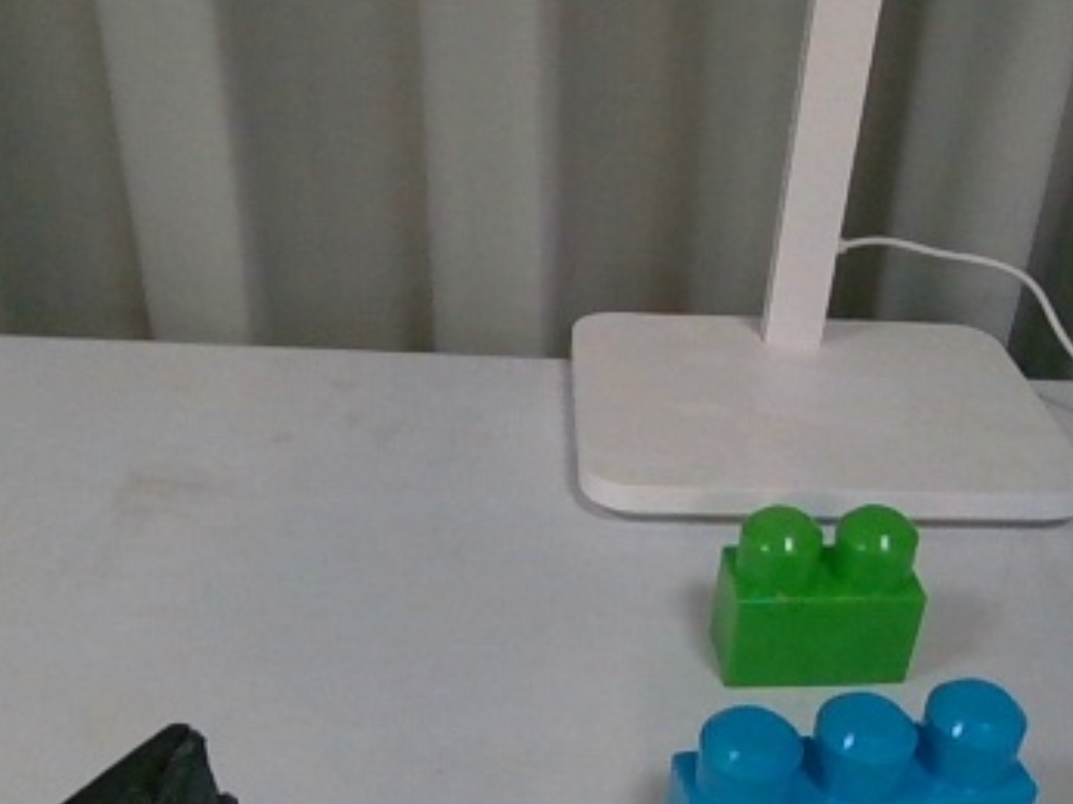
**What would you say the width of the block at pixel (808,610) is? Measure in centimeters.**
Somewhere near 6.9 centimeters.

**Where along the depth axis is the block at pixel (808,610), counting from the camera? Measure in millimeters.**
402 millimeters or so.

